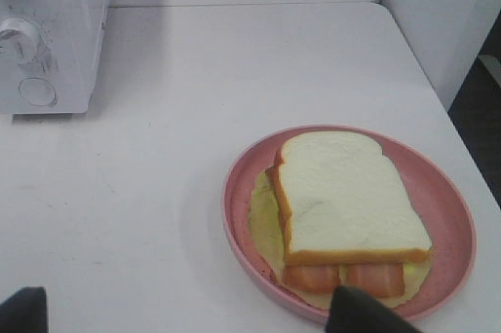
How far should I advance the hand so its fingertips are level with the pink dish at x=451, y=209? 11.2in
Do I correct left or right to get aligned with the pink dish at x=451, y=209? Right
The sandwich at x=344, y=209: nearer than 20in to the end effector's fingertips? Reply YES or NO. YES
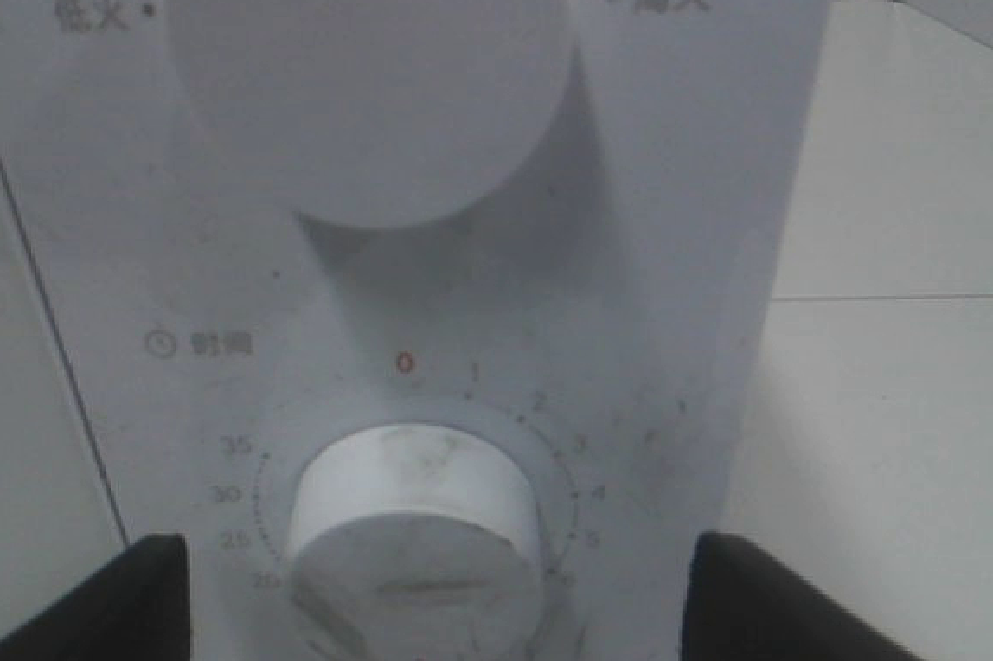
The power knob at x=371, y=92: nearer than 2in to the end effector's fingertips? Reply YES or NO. NO
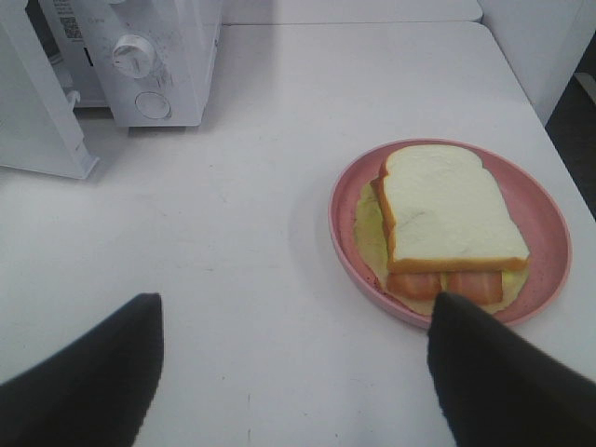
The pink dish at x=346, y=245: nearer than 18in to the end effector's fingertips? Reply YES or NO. YES
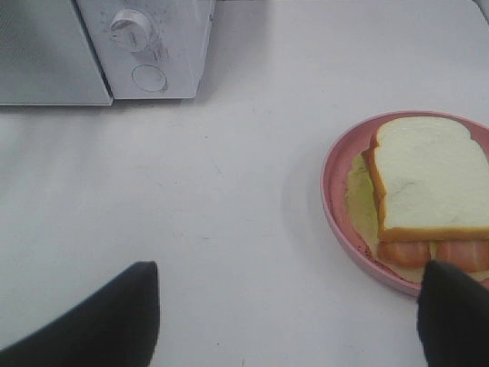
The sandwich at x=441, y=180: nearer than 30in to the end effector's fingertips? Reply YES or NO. YES
